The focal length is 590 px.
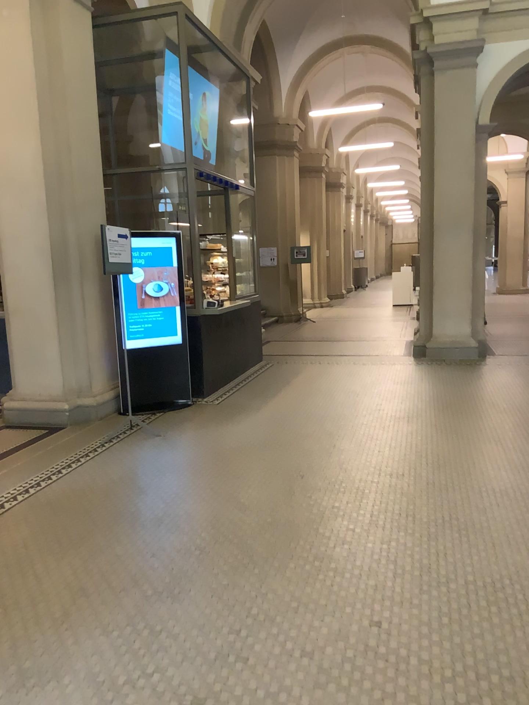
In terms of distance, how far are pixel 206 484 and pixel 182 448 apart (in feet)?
2.66

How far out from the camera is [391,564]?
2.83 meters

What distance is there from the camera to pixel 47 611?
256 cm

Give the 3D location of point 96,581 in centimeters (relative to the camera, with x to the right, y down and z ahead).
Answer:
(-80, 109, 277)

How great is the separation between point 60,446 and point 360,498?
2.61m

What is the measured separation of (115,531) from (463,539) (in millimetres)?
1873

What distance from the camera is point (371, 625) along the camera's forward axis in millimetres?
2367

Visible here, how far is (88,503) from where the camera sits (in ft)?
12.0

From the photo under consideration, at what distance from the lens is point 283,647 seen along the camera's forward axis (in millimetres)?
2262

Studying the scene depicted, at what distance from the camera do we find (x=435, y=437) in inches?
183

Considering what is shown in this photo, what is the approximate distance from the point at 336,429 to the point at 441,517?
5.72 ft

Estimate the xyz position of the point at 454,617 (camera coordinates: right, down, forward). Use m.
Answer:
(0.77, 1.09, 2.40)

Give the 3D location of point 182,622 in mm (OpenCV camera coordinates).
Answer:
(-347, 1129, 2434)

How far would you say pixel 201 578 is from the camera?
9.09ft

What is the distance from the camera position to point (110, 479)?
13.4 ft

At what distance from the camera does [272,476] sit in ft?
13.2

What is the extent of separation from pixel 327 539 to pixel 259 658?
0.98m
